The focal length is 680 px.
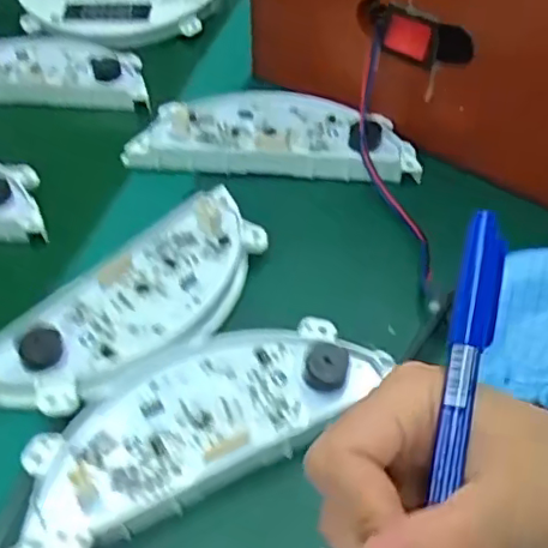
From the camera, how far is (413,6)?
39.6 centimetres

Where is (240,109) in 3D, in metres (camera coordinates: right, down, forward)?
(-0.023, -0.111, 0.460)

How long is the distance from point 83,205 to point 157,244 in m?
0.172

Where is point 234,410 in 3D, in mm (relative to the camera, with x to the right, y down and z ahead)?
(-18, 62, 308)

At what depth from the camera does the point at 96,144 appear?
519mm

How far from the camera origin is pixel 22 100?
0.522m

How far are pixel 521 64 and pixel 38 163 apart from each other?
13.78 inches

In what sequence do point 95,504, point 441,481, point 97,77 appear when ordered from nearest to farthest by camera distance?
point 441,481 → point 95,504 → point 97,77

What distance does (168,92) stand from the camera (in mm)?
623

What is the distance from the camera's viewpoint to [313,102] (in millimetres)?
464

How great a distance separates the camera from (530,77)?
1.266 ft

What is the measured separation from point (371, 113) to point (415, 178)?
0.057 m

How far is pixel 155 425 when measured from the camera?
0.302 m

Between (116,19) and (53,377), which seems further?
(116,19)

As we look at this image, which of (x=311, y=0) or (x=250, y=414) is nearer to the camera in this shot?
(x=250, y=414)

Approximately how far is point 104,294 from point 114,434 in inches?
3.28

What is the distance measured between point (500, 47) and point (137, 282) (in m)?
0.235

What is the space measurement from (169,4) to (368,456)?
49.8 cm

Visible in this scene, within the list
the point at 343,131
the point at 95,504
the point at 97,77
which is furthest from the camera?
the point at 97,77

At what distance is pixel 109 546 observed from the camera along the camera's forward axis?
0.911 ft

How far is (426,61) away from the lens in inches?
16.08

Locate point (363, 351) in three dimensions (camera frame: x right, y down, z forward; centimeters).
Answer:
(4.3, 3.7, 32.5)

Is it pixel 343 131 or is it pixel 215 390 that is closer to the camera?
pixel 215 390
